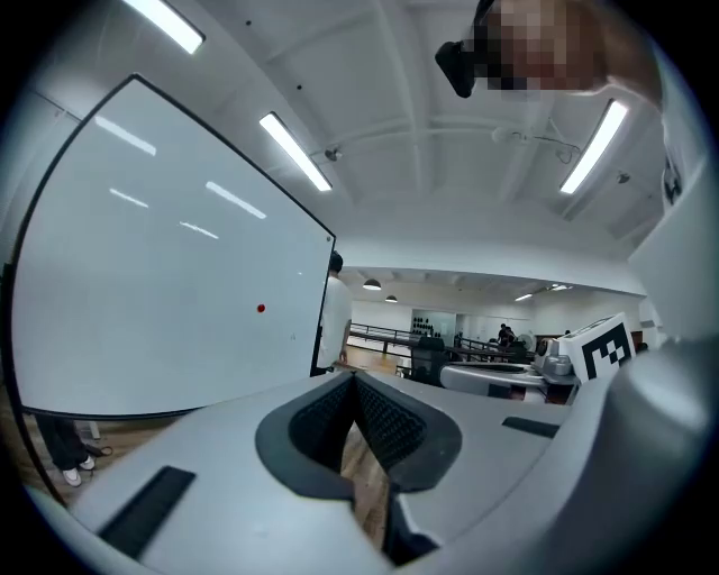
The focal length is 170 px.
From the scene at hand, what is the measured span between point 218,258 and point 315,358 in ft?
2.351

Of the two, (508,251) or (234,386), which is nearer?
(234,386)

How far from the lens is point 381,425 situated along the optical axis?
74 millimetres

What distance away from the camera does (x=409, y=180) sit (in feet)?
8.726

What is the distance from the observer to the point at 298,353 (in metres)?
0.783

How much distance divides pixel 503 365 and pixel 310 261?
83.8 centimetres

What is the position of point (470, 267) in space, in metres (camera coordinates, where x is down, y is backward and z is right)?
(-0.315, -2.478, 1.827)

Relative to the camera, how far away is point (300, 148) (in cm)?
145.0

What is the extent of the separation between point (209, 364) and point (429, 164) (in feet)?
10.836

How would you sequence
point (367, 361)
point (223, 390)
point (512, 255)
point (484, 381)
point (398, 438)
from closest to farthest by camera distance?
point (398, 438) < point (484, 381) < point (223, 390) < point (367, 361) < point (512, 255)

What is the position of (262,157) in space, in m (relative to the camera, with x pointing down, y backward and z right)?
(-2.053, -2.087, -1.522)

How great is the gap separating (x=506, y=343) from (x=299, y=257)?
641.2cm

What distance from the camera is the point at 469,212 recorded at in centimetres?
266.6

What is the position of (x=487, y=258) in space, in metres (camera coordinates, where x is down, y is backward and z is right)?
(-0.468, -2.400, 2.127)

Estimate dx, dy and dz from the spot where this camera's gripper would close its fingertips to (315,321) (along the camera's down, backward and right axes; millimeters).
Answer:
(138, -794, -246)

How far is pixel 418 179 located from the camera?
101.84 inches

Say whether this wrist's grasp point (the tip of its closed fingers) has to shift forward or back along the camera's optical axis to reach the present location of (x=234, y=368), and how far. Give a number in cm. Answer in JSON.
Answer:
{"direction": "forward", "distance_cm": 36.9}

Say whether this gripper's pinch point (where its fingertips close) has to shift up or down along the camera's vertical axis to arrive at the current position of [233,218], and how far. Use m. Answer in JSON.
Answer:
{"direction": "up", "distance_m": 0.279}

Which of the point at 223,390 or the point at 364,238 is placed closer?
the point at 223,390

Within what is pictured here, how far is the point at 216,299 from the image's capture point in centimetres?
43.2

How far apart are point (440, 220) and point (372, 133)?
1.882 metres

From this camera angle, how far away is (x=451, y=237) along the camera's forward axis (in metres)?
2.713

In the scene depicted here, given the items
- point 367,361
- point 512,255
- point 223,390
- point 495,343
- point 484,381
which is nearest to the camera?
point 484,381

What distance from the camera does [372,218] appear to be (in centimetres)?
337.5

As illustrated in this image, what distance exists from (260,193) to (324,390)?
70.5cm

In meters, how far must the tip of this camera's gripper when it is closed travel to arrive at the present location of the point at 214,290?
0.549

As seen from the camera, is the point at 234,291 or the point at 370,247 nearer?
the point at 234,291
